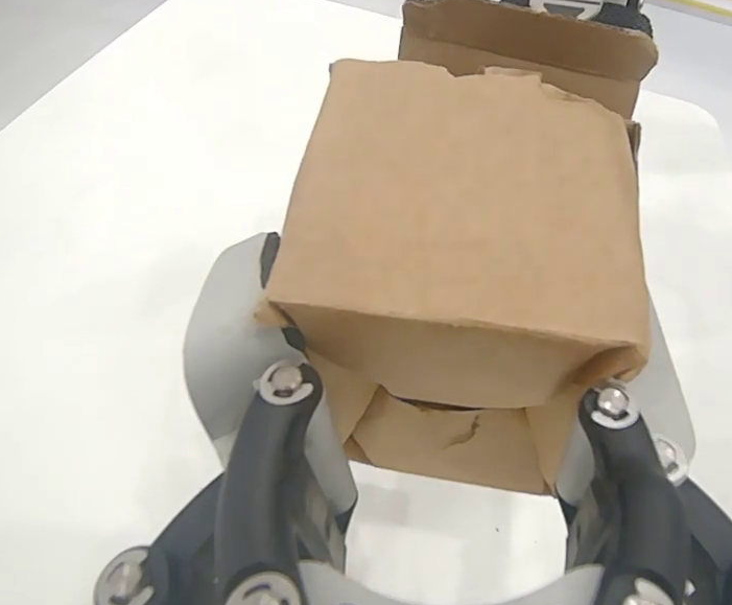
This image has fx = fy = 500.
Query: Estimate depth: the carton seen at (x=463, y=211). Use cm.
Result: Approximately 10.0 centimeters
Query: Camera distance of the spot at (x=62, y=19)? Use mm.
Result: Approximately 1667 millimeters
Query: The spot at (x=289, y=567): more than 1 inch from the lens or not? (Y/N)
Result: Y
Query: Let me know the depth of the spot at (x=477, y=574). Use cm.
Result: Approximately 21.8 centimeters
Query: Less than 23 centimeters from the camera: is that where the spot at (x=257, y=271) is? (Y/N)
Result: Y
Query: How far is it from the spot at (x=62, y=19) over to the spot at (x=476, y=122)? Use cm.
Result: Approximately 203.7 centimeters
